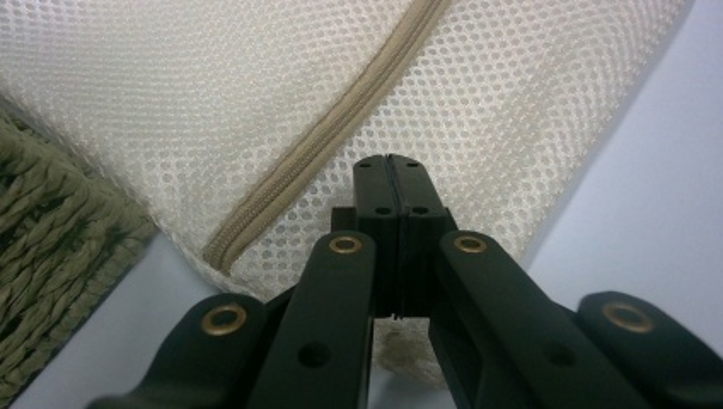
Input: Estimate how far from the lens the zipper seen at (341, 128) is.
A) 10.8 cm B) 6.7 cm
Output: A
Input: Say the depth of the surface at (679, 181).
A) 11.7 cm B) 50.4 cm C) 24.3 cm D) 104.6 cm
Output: A
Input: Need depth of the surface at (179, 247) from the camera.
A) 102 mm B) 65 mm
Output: A
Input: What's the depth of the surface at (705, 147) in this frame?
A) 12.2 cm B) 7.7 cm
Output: A
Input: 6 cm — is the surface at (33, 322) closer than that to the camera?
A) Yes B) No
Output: B
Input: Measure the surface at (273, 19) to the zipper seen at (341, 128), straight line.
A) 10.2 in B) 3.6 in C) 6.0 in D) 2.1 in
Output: D
